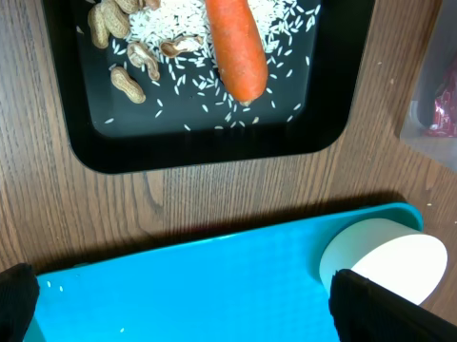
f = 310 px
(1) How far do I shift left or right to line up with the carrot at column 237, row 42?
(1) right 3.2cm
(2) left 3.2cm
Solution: 1
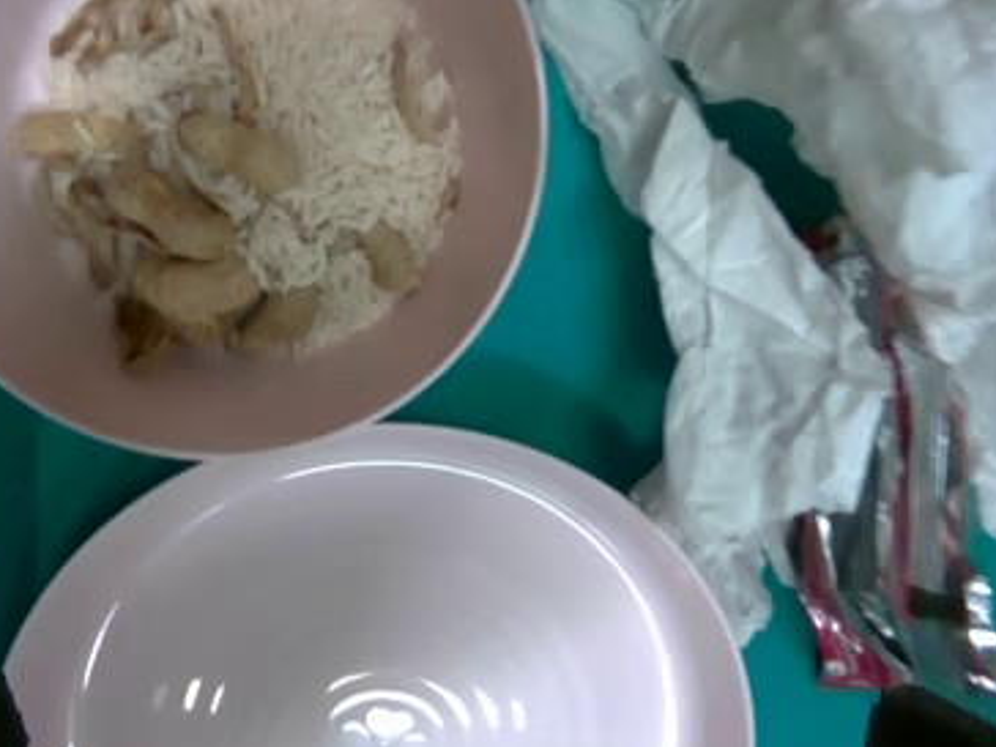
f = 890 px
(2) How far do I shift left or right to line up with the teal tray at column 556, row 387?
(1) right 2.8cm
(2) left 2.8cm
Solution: 1
